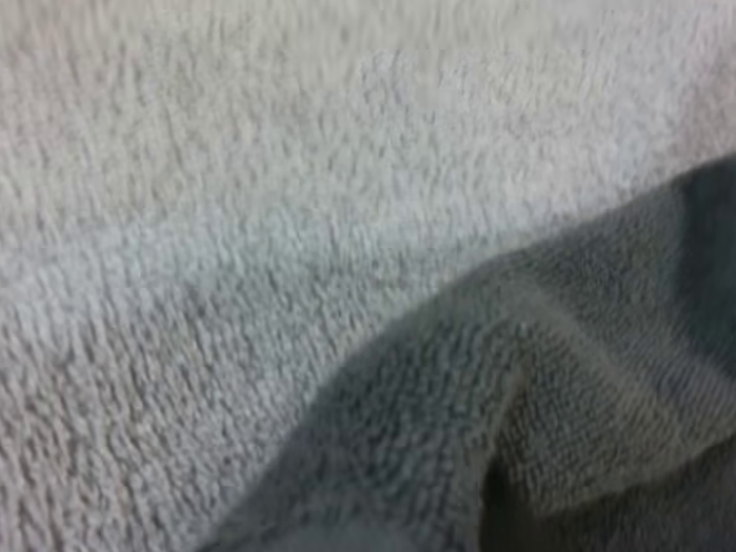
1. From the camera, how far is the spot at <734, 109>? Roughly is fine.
9 inches
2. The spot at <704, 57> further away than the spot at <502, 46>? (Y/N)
Y
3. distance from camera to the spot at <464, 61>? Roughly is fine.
7 inches
